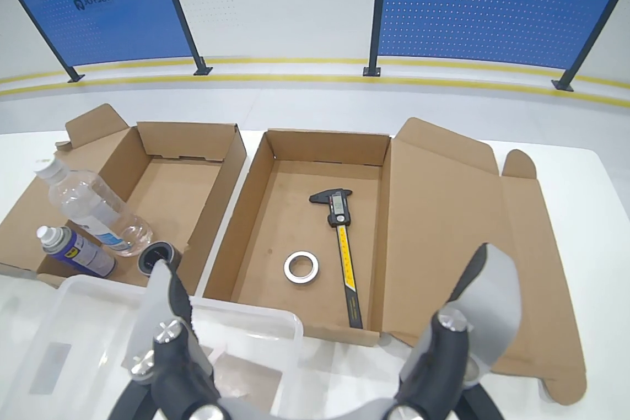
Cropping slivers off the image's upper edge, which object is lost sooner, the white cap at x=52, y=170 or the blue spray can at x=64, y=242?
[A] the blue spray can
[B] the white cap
[B]
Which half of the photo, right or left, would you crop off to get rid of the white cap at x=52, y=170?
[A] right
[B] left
[B]
